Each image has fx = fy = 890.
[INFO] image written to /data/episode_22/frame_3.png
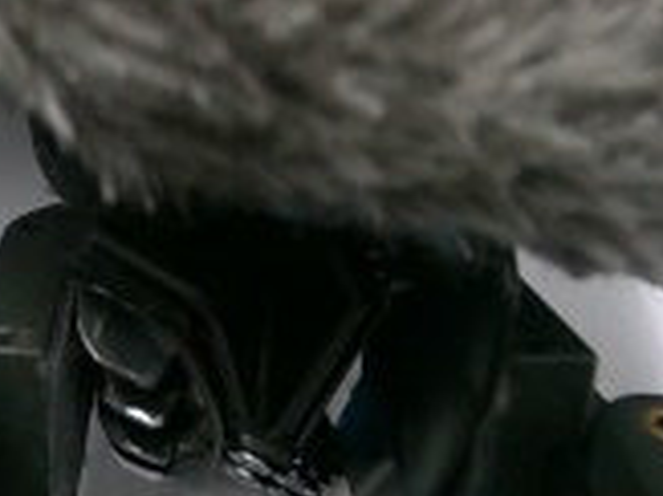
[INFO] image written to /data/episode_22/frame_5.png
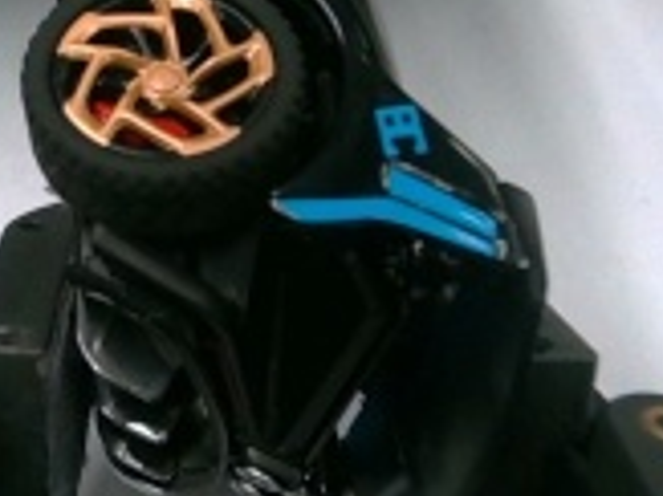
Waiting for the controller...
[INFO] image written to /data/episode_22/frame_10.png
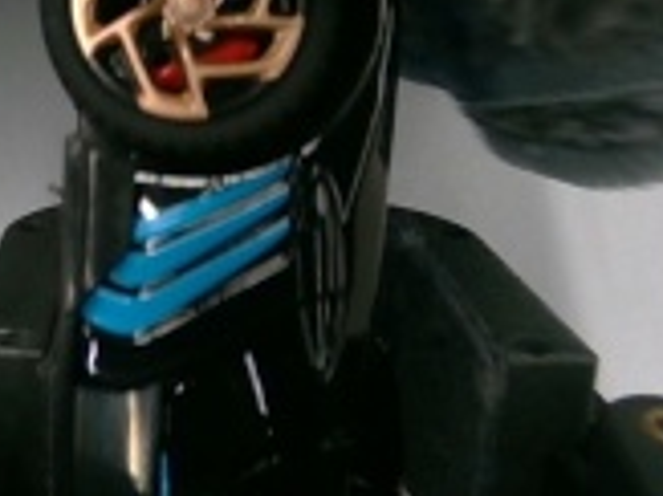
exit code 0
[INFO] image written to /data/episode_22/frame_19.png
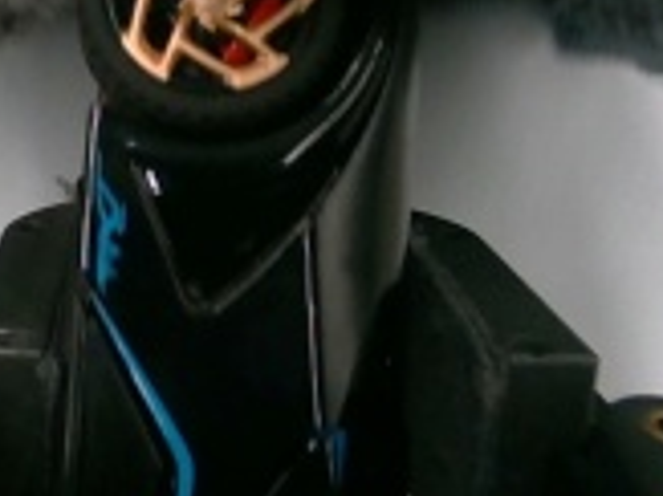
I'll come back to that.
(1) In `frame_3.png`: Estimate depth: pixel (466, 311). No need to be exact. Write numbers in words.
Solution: eight centimetres
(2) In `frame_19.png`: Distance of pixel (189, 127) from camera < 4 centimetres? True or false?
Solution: false
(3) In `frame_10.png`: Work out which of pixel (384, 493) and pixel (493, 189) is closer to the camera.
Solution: pixel (384, 493)
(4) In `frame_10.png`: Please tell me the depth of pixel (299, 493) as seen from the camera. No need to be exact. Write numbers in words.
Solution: eight centimetres
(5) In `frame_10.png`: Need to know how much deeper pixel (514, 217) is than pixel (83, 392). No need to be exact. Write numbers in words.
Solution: twelve centimetres
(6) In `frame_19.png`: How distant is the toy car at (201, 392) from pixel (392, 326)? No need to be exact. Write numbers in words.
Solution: two centimetres
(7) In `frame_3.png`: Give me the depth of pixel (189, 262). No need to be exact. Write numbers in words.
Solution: seven centimetres
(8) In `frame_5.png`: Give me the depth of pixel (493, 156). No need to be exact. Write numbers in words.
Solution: fifteen centimetres
